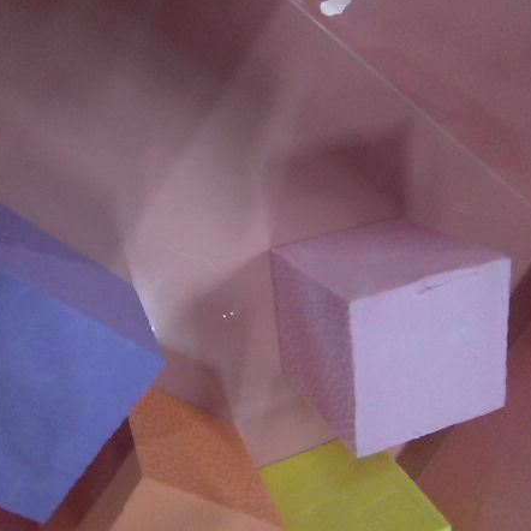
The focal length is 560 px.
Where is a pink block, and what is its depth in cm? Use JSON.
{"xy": [393, 308], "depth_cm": 18.0}
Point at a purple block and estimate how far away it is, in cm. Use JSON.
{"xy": [29, 353], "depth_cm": 14.8}
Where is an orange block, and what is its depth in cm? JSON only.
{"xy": [177, 470], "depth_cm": 18.5}
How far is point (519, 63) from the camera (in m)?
0.164
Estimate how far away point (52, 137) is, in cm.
19.4
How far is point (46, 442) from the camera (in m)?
0.157
